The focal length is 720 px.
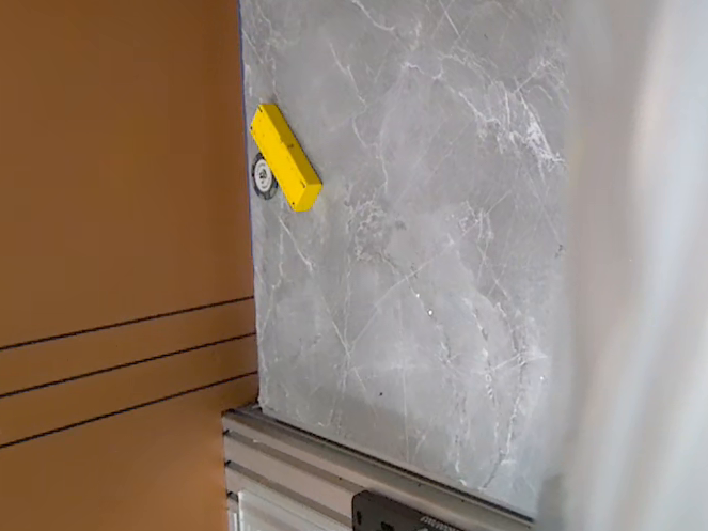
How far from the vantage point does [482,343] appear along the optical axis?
494 mm

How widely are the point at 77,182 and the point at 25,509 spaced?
251 mm

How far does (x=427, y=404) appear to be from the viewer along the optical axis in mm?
547

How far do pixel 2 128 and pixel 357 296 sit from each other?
0.304 m

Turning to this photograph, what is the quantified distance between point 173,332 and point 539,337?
409mm

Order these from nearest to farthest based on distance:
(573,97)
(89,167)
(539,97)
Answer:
(573,97) < (539,97) < (89,167)

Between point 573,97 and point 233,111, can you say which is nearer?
point 573,97

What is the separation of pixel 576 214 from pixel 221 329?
18.30 inches

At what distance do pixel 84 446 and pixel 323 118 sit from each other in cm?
33.8

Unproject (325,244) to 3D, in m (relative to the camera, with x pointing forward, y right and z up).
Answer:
(0.629, -0.018, 0.018)

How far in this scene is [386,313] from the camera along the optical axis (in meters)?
0.574

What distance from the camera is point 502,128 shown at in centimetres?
45.4

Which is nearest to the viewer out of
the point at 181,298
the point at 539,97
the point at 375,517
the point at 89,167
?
the point at 539,97

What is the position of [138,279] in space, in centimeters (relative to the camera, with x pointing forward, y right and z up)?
(72.7, -18.0, -0.8)

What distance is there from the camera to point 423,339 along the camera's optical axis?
1.781 feet

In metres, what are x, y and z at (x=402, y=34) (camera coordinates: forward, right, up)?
(0.521, 0.036, 0.156)

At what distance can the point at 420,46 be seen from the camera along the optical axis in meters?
0.507

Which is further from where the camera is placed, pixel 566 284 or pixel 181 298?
pixel 181 298

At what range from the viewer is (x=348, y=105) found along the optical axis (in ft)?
1.902

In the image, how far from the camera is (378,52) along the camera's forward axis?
543 mm

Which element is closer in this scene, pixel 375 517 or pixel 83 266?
pixel 375 517

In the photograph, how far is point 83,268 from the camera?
70.1 centimetres

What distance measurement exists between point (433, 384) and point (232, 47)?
39.0 cm
